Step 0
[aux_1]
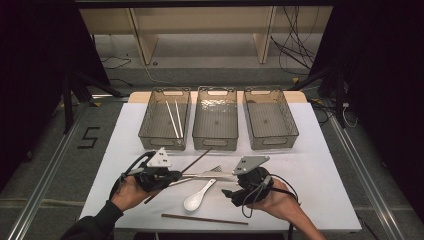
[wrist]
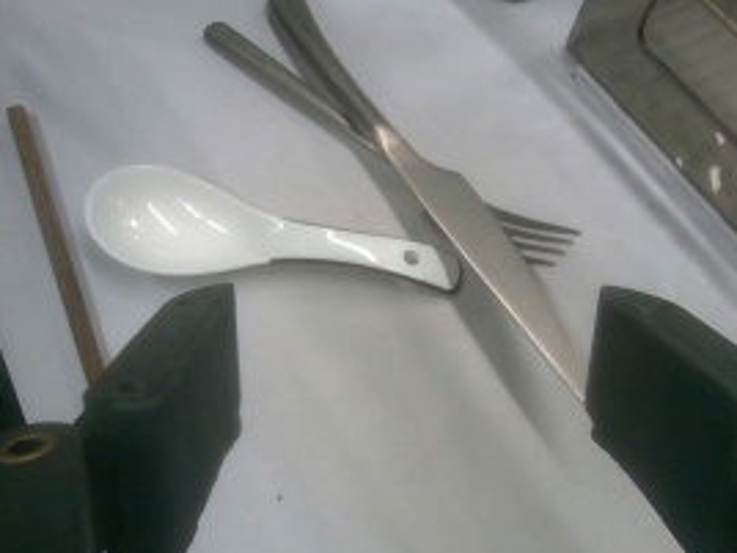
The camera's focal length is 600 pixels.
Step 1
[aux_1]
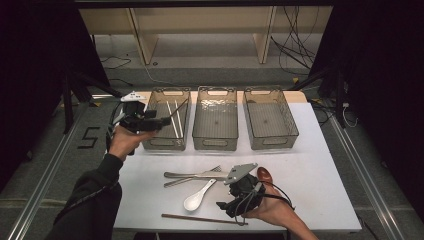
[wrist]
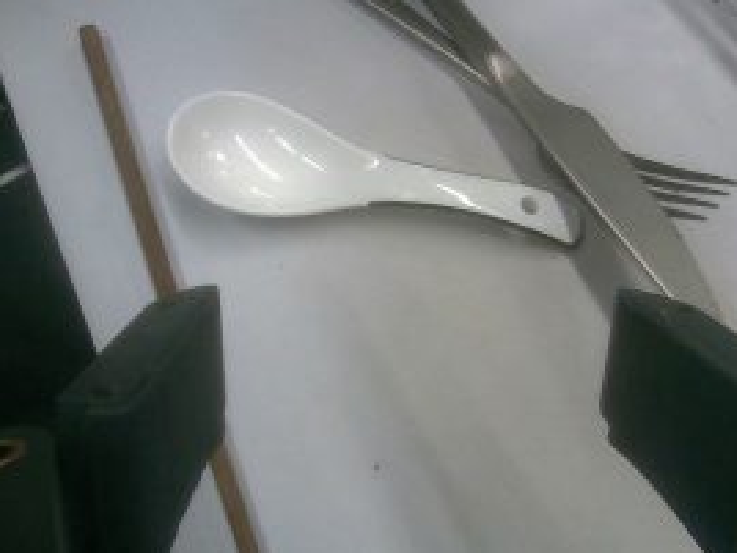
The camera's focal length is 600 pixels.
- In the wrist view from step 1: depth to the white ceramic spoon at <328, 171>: 19.4 centimeters
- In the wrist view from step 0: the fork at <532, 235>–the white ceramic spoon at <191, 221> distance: 13.0 centimeters
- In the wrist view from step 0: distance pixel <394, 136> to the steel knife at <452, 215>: 4.3 centimeters
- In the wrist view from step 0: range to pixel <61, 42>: 26.9 centimeters
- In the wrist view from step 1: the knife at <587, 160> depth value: 18.9 centimeters
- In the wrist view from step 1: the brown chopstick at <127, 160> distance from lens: 20.8 centimeters
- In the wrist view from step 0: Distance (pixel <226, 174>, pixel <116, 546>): 19.0 centimeters
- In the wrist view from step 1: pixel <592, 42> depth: 22.8 centimeters
